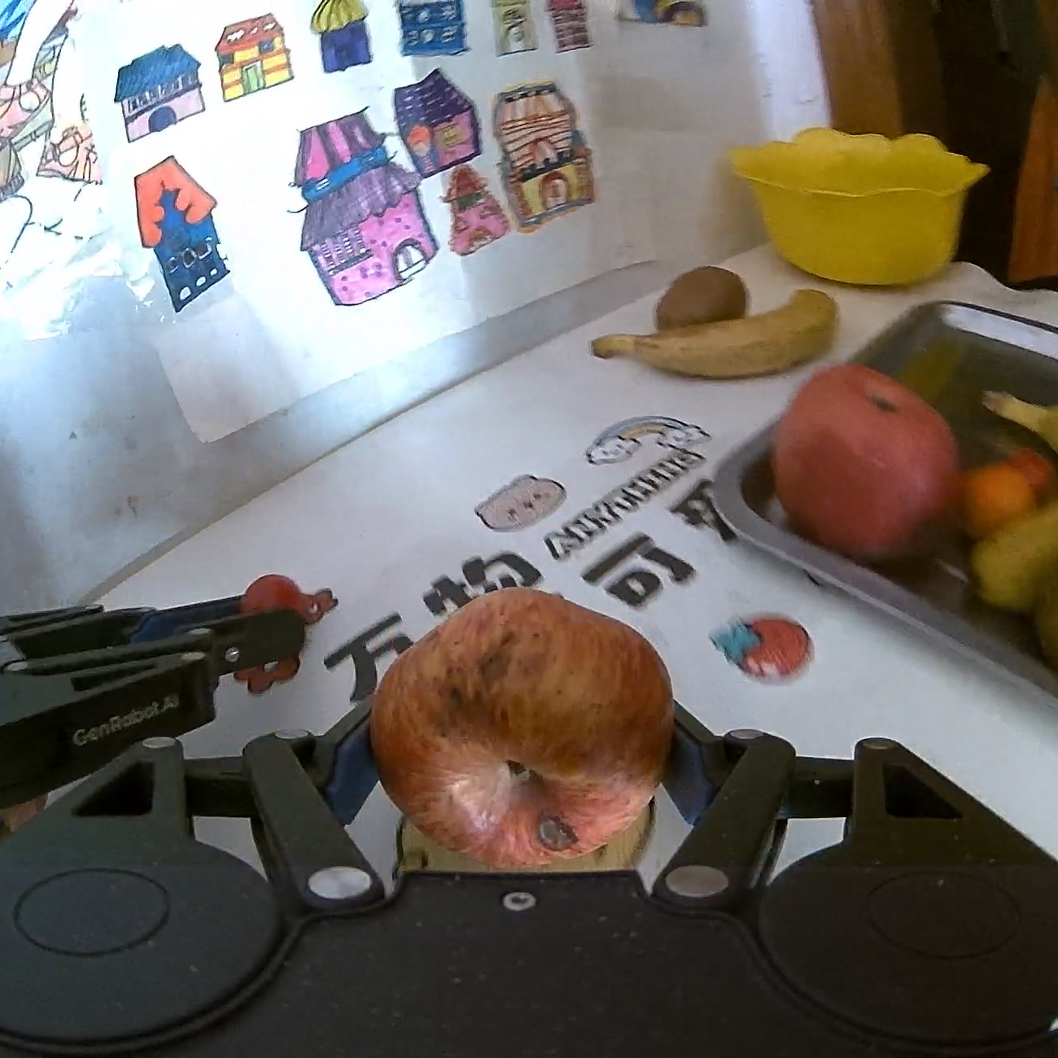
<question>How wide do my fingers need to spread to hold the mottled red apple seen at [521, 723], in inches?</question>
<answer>I'd estimate 2.1 in.</answer>
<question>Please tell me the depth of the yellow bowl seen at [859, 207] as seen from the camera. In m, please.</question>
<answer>About 0.316 m.</answer>
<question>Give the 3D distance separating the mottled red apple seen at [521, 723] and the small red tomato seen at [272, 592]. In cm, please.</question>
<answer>Close to 15.7 cm.</answer>
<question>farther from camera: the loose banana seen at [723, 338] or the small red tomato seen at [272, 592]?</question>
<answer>The loose banana is farther.</answer>
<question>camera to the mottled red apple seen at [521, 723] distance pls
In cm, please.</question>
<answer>That's 9.6 cm.</answer>
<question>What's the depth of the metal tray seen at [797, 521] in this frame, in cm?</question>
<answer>Depth: 19.8 cm.</answer>
